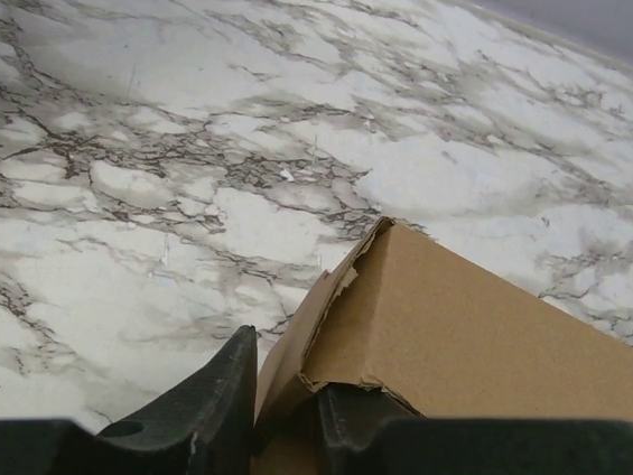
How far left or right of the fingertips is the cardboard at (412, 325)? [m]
The arm's lateral step to align the jaws with the cardboard is 0.030 m to the right.
